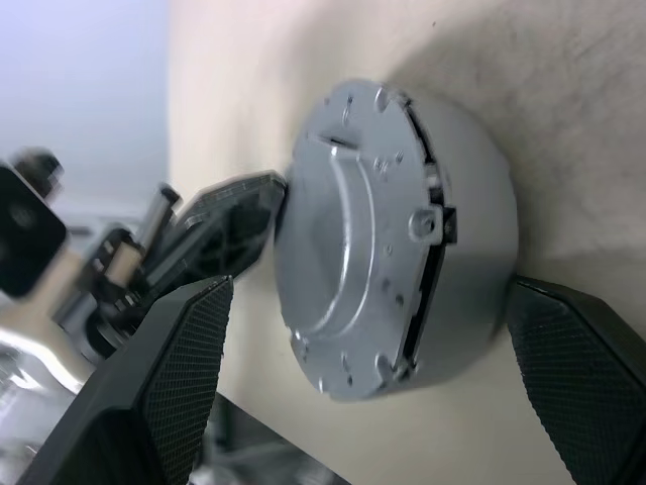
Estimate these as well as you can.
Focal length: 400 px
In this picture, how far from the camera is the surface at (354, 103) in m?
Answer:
0.101 m
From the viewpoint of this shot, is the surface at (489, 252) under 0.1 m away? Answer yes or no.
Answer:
yes
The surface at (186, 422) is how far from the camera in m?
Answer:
0.071 m
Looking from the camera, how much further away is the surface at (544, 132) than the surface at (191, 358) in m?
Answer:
0.029 m
